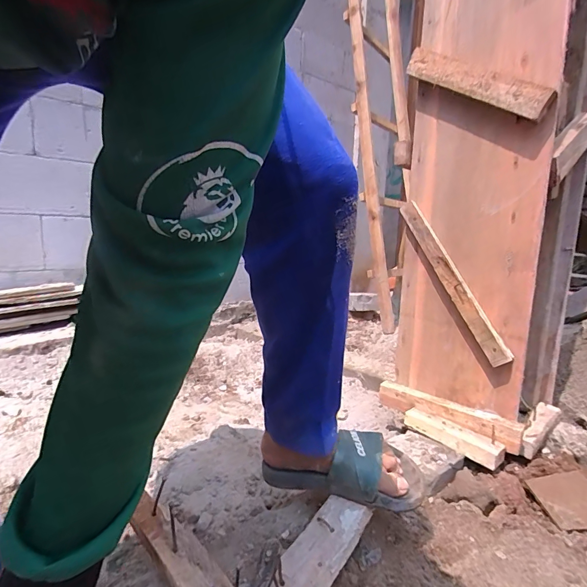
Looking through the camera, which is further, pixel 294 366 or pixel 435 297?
pixel 435 297

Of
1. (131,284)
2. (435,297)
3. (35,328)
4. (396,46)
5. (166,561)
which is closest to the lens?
(131,284)

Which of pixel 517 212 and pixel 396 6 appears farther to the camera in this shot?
pixel 396 6

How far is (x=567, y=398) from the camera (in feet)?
3.88

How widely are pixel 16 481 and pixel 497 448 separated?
920 mm

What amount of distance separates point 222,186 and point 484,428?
85.3 centimetres

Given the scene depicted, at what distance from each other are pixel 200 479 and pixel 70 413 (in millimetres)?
589

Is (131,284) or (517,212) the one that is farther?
(517,212)

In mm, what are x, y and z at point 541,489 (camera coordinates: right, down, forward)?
(492, 388, 732)

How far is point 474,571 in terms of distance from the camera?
1.762 feet

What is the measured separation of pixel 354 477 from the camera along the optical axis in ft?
1.75

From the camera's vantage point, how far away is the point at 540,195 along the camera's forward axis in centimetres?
73.9

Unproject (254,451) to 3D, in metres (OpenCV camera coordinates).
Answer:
(-0.090, 0.365, 0.850)

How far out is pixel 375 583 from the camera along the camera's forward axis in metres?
0.49

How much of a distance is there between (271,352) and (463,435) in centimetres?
56.8

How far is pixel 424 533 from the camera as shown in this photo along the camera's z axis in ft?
1.97

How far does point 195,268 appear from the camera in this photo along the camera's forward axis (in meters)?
0.22

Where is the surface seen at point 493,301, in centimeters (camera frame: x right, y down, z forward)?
(45.0, 1.8, 83.1)

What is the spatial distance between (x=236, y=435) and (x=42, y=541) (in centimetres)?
69.3

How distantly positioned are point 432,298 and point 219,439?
0.62 metres

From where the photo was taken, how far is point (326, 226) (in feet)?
1.32

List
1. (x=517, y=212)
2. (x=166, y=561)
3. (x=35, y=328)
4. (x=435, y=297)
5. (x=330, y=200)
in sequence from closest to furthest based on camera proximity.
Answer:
(x=330, y=200) < (x=166, y=561) < (x=517, y=212) < (x=435, y=297) < (x=35, y=328)

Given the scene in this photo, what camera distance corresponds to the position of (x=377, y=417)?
44.78 inches
